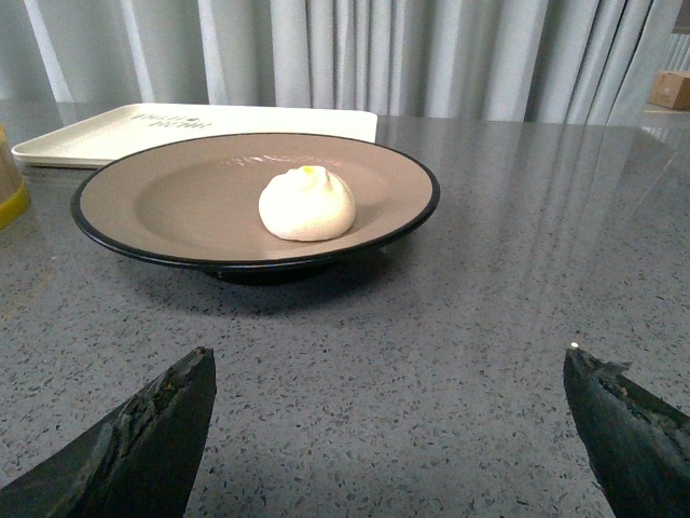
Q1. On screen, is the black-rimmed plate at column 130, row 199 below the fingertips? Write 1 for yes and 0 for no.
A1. 0

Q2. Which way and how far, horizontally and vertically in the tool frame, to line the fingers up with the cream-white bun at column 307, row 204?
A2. left by 3.0 centimetres / down by 2.4 centimetres

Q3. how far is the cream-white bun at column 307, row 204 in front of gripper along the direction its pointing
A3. 15.4 centimetres

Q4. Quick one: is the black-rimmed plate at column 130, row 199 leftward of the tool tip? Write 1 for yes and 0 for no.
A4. 1

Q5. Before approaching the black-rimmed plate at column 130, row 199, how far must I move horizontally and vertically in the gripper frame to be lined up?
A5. left by 14.2 centimetres / down by 2.8 centimetres

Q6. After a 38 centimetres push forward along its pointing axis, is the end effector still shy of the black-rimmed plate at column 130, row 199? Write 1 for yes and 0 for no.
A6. 0

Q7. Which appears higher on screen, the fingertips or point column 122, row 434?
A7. the fingertips

